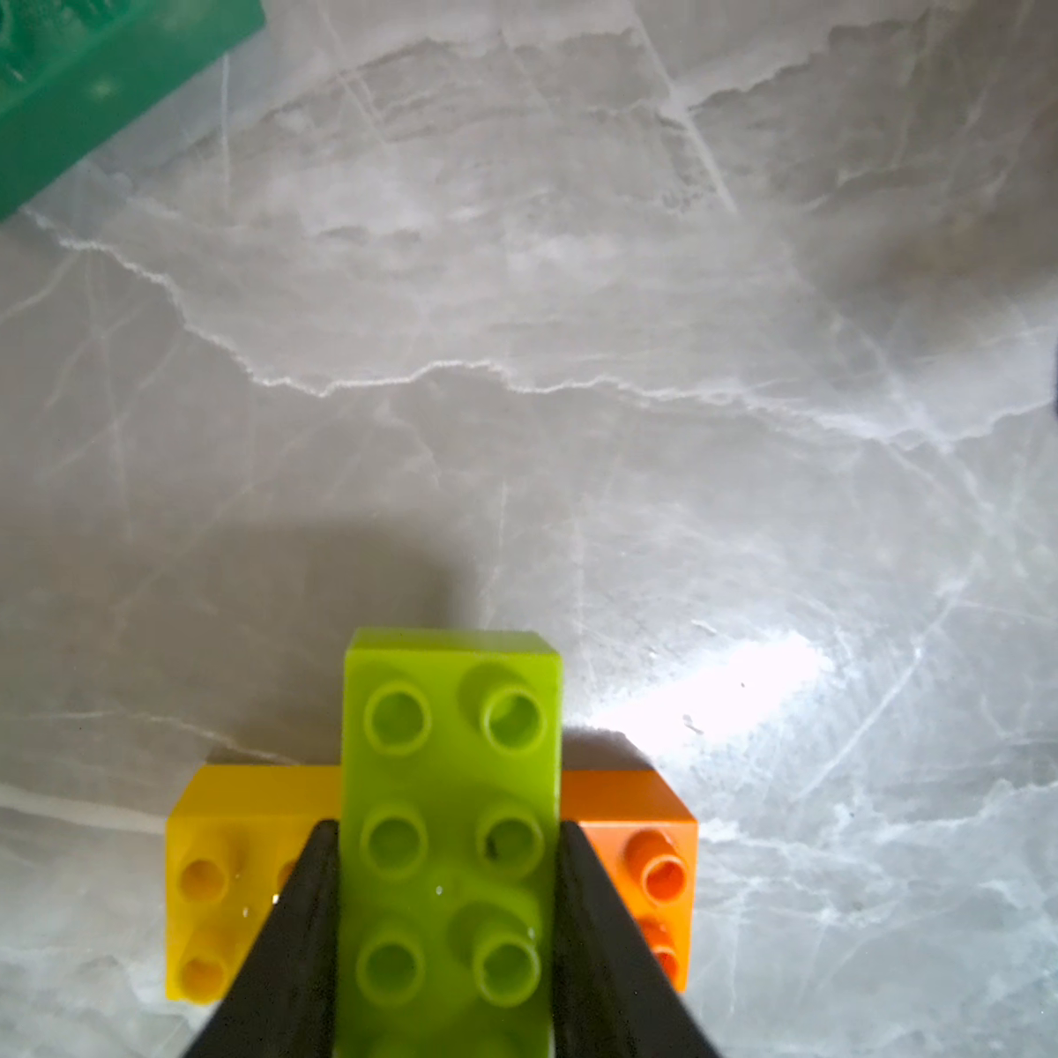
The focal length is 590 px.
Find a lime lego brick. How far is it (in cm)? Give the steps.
Location: (450, 699)
Endpoints: (340, 843), (555, 848)
Size in pixels = sqrt((555 - 340)^2 + (848 - 843)^2) = 215 px
Actual size ≈ 3.0 cm
Depth = focal length * actual size / size in pixels = 590 * 3.0 / 215 = 8.2 cm
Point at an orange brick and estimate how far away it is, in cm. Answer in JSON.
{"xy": [637, 821], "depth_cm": 10.9}
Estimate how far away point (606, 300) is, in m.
0.120
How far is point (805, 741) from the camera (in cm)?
13.0
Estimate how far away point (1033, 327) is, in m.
0.125
